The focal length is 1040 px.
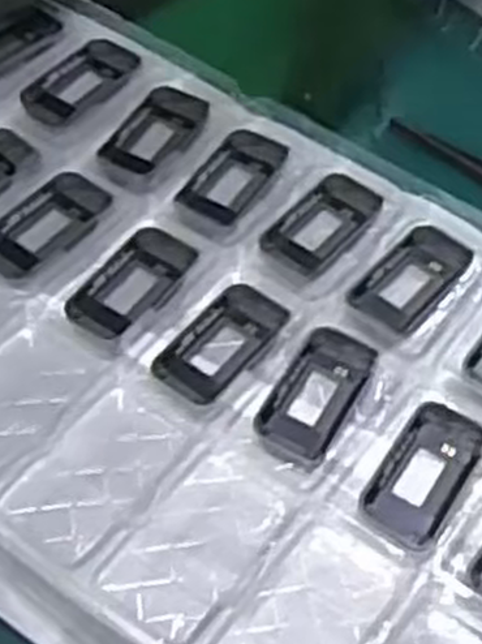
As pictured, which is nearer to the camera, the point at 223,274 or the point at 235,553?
the point at 235,553

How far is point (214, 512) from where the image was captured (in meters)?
0.466

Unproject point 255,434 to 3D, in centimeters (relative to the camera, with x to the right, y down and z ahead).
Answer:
(0.7, 5.3, 48.6)

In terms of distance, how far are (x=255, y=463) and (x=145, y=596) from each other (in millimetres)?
80

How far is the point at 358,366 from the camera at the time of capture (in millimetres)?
509

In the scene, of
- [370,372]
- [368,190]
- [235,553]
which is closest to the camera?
[235,553]

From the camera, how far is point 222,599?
444 millimetres

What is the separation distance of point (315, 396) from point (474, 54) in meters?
0.322

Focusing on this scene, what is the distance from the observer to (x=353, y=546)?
45.9 centimetres

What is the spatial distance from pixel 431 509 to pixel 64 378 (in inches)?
7.17

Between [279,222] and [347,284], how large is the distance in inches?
2.07

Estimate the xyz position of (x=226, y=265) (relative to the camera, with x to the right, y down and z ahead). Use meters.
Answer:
(-0.008, -0.029, 0.538)

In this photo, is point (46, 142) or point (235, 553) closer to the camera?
point (235, 553)

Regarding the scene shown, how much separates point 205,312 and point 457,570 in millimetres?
174

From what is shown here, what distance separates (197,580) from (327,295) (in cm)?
16.3

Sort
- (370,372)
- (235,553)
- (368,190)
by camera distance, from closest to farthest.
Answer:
(235,553) → (370,372) → (368,190)

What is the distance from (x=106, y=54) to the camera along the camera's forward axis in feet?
2.056

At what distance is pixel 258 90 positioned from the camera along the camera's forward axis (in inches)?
25.54

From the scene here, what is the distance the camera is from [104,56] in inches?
24.64

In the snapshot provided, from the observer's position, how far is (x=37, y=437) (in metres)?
0.480

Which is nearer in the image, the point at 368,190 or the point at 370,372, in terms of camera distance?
the point at 370,372

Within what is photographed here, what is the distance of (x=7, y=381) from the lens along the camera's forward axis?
497 millimetres

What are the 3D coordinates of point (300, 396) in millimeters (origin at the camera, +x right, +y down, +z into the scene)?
(28, 36, 497)
